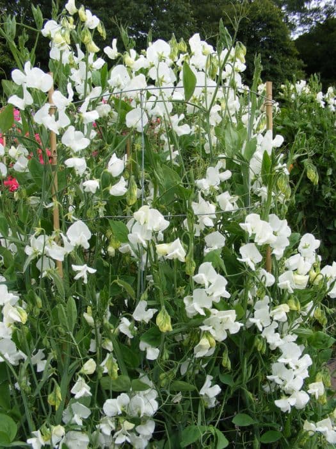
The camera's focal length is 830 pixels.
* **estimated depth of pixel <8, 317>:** 1.3 m
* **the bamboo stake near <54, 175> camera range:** 1.4 m
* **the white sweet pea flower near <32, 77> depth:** 1.3 m
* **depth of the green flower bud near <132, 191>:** 1.3 m
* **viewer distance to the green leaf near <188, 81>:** 1.4 m
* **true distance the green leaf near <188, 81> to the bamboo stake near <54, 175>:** 0.3 m
